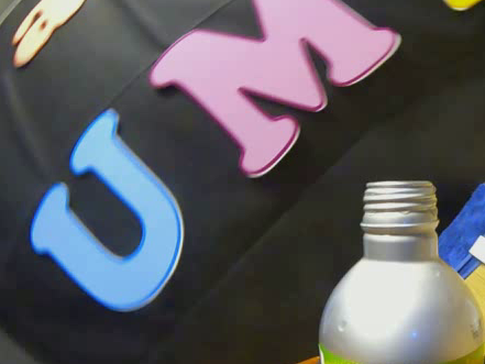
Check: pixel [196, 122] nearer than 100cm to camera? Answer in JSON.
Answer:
{"estimate": true}
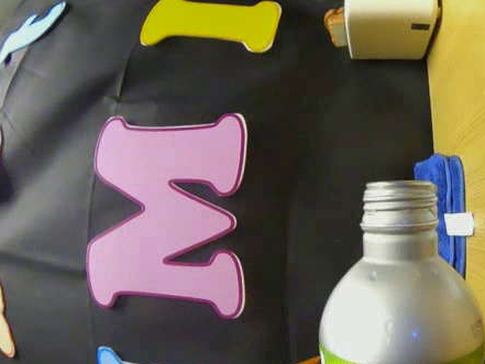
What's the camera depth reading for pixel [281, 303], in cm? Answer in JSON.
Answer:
{"estimate_cm": 51.6}
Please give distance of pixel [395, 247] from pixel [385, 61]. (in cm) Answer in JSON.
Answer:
{"estimate_cm": 62.2}
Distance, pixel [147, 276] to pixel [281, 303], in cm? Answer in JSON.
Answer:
{"estimate_cm": 22.7}
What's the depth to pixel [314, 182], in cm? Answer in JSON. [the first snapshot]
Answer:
{"estimate_cm": 54.5}
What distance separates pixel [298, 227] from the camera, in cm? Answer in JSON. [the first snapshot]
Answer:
{"estimate_cm": 54.9}
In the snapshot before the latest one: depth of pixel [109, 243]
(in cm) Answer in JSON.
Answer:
{"estimate_cm": 60.4}
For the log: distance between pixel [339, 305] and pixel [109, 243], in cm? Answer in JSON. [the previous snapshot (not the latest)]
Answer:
{"estimate_cm": 57.1}
